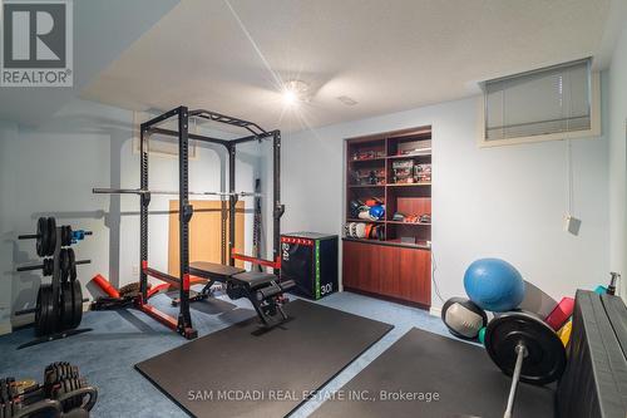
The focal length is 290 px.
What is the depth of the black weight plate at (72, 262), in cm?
289.7
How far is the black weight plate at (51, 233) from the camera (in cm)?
276.6
